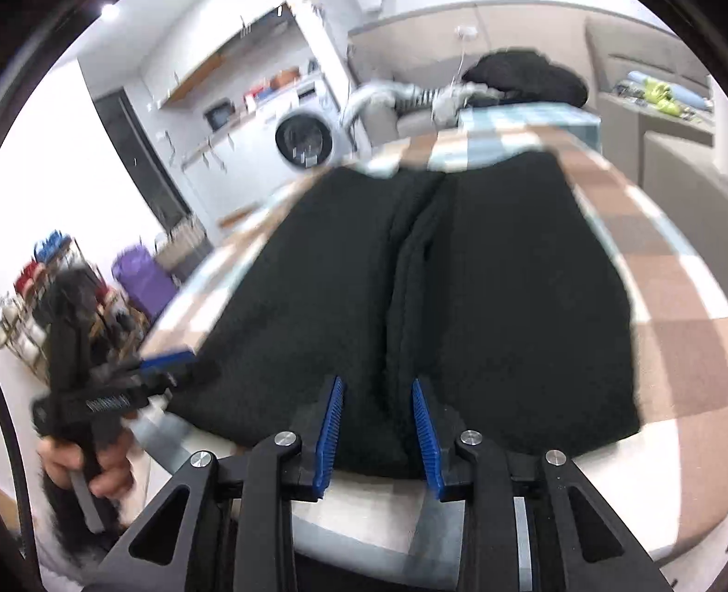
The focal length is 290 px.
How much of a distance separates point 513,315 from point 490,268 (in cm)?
4.2

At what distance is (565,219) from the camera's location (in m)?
0.182

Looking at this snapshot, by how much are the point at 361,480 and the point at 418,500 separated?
0.035m

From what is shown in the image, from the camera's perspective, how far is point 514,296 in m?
0.160

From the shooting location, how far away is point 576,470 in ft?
0.161

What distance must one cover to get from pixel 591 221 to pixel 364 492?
28.7 cm

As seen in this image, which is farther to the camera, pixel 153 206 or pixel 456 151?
pixel 153 206

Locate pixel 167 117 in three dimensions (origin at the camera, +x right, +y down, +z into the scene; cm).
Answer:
(-245.9, -227.1, 241.2)

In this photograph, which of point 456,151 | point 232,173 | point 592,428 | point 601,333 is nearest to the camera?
point 592,428

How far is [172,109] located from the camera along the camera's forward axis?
2.421 meters

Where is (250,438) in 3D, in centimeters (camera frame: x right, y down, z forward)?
(-7.0, 8.5, 14.8)

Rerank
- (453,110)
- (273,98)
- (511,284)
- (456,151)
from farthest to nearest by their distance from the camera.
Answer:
(273,98), (453,110), (456,151), (511,284)

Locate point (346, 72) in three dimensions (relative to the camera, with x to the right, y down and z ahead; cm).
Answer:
(-16.4, -184.8, 181.4)

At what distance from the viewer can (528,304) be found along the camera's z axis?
15.2 cm

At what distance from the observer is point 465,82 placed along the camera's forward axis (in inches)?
57.12

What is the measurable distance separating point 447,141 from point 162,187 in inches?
139.98

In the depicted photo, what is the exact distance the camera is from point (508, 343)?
0.462ft

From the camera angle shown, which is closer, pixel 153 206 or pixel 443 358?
pixel 443 358

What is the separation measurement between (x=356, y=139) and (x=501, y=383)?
236.8 centimetres

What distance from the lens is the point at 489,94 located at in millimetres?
1312

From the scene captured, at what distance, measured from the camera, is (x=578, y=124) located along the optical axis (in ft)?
2.339

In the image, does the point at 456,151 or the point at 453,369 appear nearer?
the point at 453,369

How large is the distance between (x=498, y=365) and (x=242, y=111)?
3210 mm
